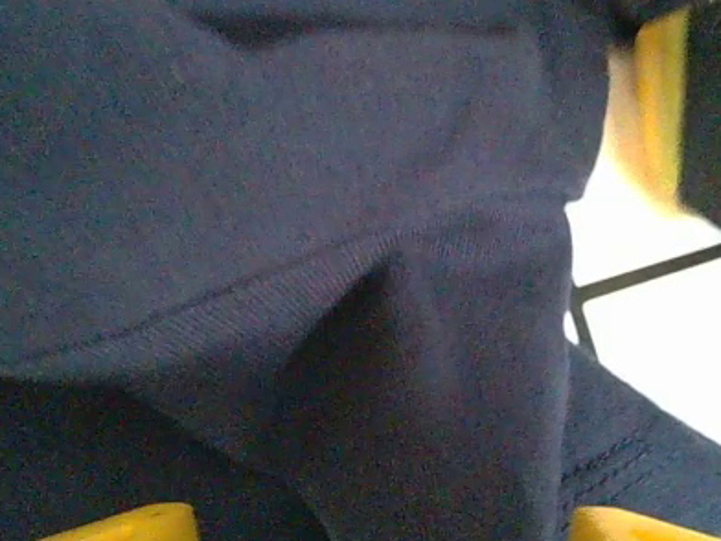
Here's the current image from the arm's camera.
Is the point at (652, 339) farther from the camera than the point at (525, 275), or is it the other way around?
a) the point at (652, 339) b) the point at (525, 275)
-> a) the point at (652, 339)
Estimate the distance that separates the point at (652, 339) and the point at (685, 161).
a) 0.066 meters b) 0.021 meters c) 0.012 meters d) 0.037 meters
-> d) 0.037 meters
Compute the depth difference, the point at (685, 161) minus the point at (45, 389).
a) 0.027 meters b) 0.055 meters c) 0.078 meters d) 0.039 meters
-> a) 0.027 meters
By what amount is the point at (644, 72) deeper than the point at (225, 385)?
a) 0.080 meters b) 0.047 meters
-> b) 0.047 meters
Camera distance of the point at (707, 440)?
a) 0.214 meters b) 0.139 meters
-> b) 0.139 meters
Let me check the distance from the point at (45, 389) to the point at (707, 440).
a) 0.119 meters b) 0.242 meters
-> a) 0.119 meters
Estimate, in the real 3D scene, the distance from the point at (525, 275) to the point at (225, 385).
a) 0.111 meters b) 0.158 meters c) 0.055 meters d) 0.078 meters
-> c) 0.055 meters
